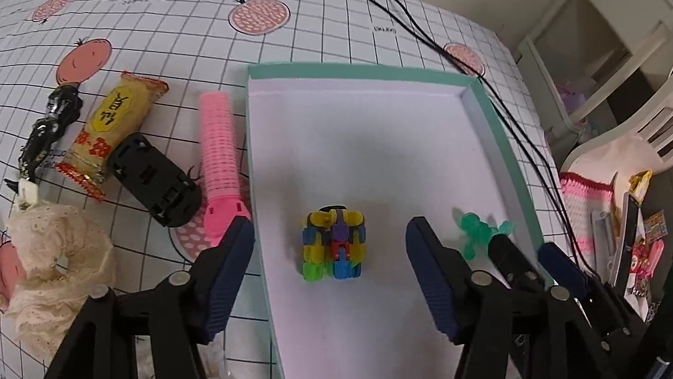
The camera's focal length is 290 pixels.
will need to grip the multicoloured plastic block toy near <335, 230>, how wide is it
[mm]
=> 36 millimeters
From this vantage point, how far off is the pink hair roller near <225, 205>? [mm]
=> 159 millimeters
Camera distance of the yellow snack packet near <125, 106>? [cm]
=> 17.0 centimeters
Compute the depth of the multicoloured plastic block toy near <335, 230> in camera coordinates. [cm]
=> 15.3 centimeters
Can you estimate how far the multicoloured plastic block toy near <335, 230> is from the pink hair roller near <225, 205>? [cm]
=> 6.5 centimeters
